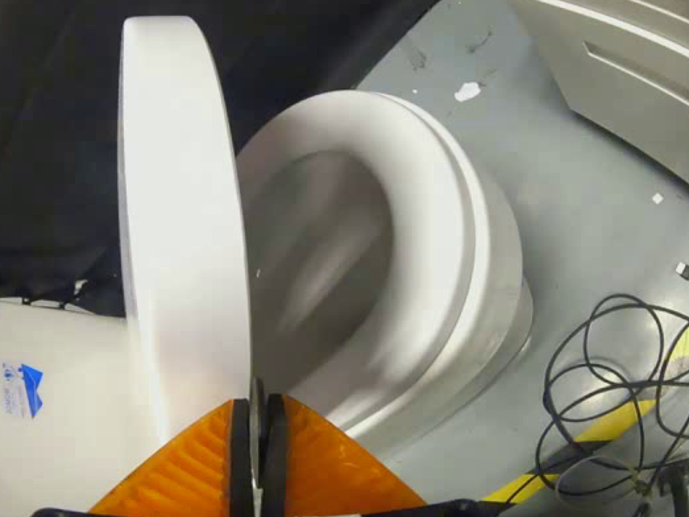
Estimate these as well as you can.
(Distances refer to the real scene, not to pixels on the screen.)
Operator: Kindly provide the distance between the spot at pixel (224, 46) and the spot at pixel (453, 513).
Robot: 956 mm
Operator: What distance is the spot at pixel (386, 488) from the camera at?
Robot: 94 mm
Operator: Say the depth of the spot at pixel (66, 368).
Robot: 456 mm
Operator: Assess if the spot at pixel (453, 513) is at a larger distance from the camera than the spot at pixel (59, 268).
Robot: Nope
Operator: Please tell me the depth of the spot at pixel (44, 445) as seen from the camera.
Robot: 361 mm
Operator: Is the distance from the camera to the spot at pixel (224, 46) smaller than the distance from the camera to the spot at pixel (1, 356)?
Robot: Nope
